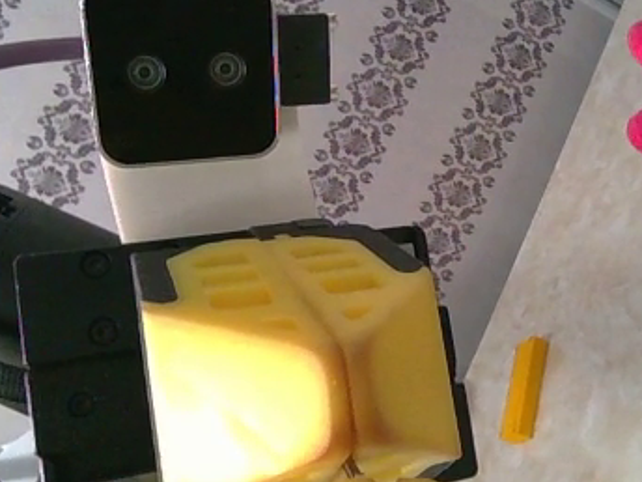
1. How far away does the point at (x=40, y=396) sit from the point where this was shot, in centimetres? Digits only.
16.6
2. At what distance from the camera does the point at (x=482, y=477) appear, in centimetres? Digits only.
64.1
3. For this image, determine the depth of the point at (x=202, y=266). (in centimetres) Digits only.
14.5
